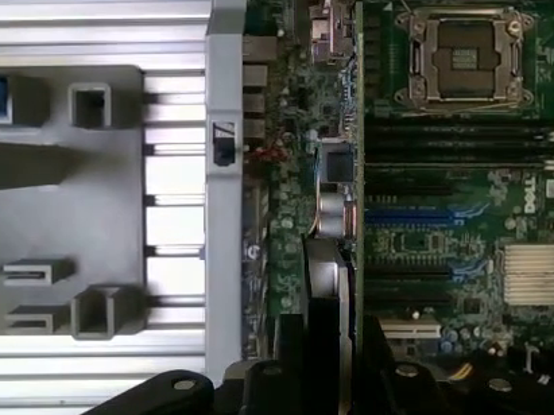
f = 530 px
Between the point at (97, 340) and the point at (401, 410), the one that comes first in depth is the point at (401, 410).
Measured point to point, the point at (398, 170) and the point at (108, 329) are twenty-three centimetres apart.
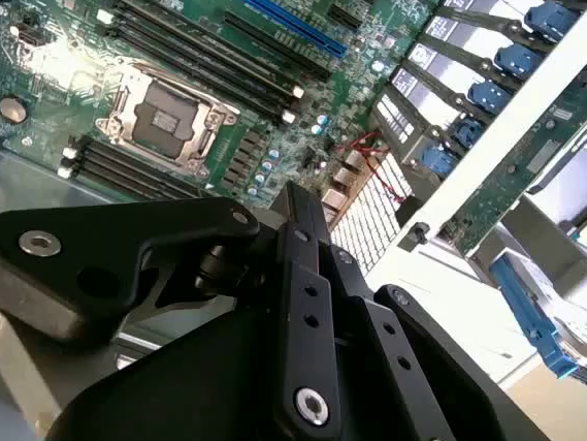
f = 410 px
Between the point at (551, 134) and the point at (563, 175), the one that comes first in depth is the point at (551, 134).
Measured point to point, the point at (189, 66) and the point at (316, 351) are twenty-nine centimetres apart.
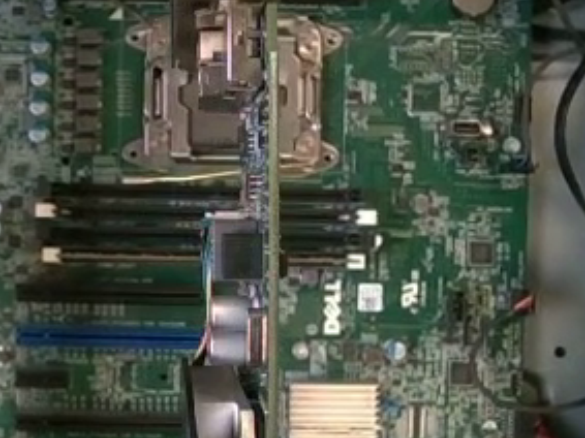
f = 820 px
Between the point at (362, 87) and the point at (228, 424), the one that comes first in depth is the point at (228, 424).
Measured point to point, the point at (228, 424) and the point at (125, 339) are twenty-four centimetres apart.
